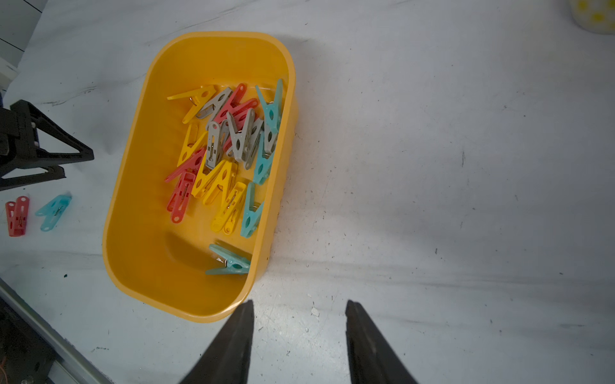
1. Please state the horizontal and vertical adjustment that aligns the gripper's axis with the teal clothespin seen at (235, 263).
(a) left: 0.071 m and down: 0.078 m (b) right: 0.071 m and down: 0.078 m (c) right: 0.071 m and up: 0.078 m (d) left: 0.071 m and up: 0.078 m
(a) left: 0.071 m and down: 0.078 m
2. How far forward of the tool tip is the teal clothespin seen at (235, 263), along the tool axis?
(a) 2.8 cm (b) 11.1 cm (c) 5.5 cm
(b) 11.1 cm
